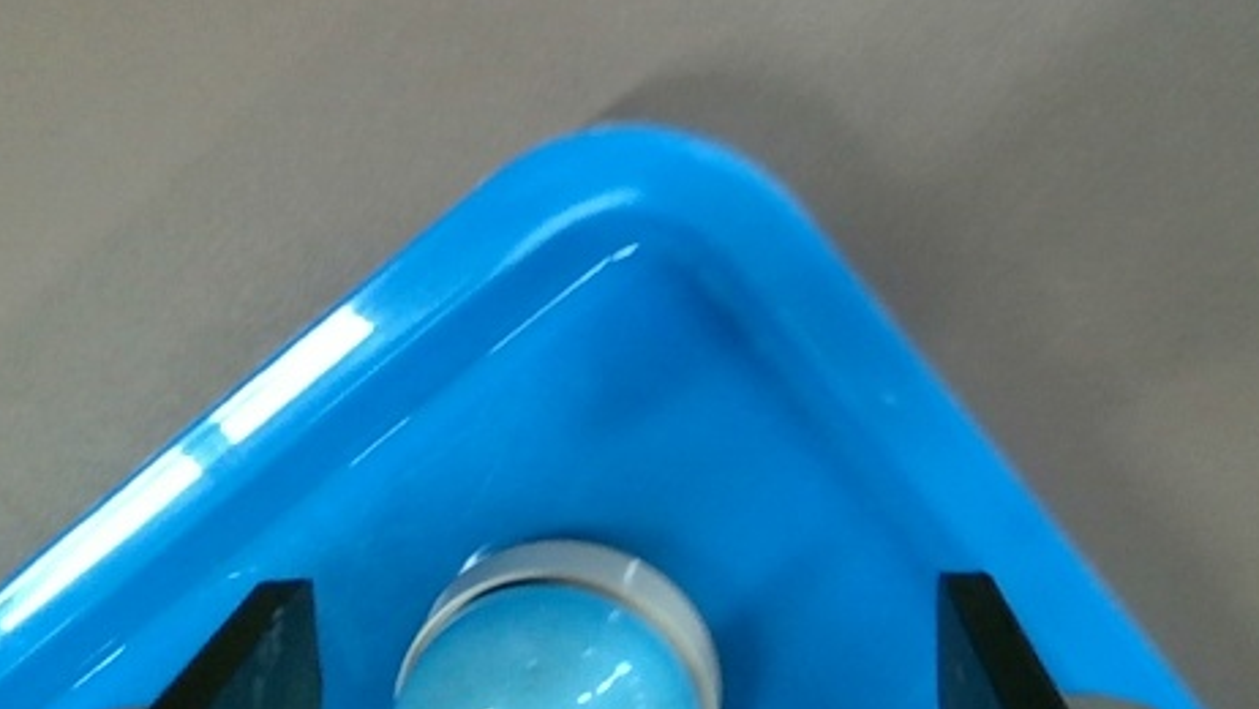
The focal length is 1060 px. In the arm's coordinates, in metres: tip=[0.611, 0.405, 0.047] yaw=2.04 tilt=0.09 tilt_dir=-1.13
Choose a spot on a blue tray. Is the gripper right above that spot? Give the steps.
Blue tray: pixel (625, 355)
Going straight down, the gripper lands at: (661, 482)
Error right in the picture ≈ -0.006 m
Error up in the picture ≈ 0.026 m
Picture right, in the arm's axes = (cos(yaw), sin(yaw)) = (cos(2.04), sin(2.04)) = (-0.452, 0.892)
Picture up, in the arm's axes = (-sin(yaw), cos(yaw)) = (-0.892, -0.452)
Move = error right × picture right + error up × picture up = -0.006 × (-0.452, 0.892) + 0.026 × (-0.892, -0.452) = (-0.020, -0.017) m
New position = tip + move = (0.611, 0.405) + (-0.020, -0.017) = (0.591, 0.388) m
Distance to move = √((-0.020)² + (-0.017)²) = 0.026 m
Lined up (within 0.02 m)? 0.026 ≥ 0.02, so no
